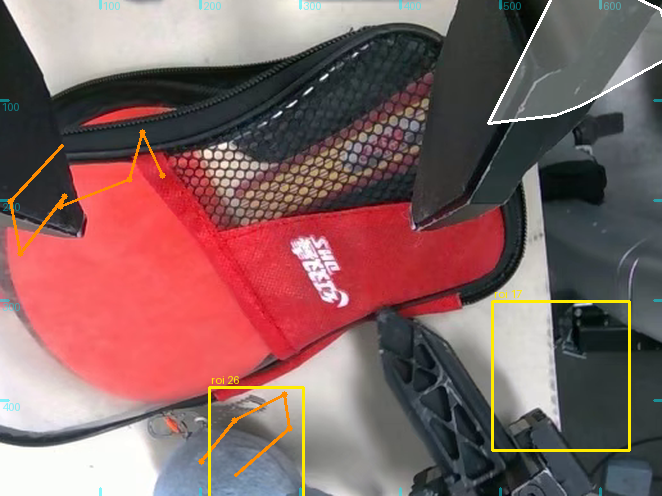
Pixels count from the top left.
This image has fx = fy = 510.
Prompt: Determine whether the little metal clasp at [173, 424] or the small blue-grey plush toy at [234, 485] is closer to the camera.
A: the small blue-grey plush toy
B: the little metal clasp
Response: A

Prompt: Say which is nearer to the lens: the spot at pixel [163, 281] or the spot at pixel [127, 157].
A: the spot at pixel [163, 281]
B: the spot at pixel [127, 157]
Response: B

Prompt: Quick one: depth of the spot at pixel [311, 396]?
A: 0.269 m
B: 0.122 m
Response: A

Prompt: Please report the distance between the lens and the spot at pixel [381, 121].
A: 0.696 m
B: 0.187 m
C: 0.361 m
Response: B

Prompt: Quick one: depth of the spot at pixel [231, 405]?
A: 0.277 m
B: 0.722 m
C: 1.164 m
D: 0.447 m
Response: A

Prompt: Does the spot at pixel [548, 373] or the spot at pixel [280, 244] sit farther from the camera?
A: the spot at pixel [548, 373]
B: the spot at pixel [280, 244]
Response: A

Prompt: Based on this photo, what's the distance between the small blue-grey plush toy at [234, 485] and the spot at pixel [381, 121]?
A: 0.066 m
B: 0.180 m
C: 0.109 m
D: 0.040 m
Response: B

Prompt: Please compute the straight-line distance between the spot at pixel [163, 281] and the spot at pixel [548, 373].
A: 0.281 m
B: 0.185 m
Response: B

